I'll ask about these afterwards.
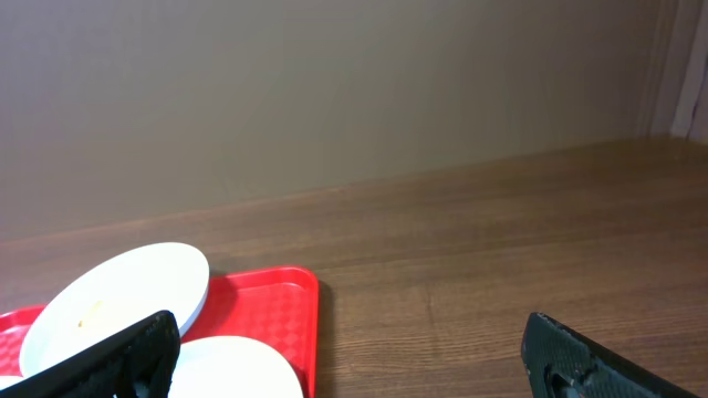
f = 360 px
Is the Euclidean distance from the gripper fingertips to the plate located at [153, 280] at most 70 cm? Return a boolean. True
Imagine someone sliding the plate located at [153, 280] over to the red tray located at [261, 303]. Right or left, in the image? Right.
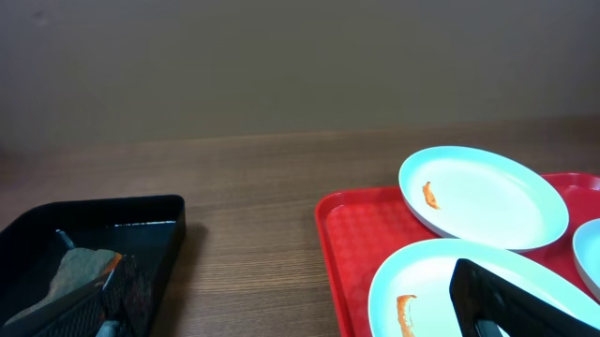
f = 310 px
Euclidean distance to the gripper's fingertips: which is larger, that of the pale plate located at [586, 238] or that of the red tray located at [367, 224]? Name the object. The pale plate.
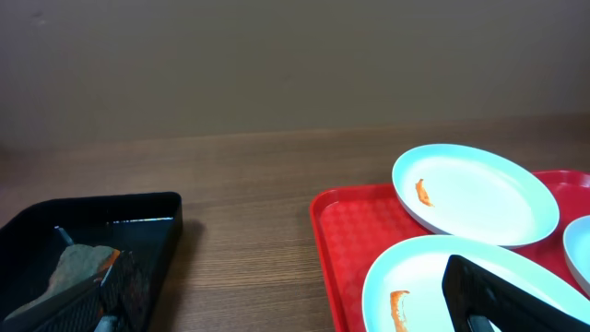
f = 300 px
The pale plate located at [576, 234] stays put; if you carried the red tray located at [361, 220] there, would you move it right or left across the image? Right.
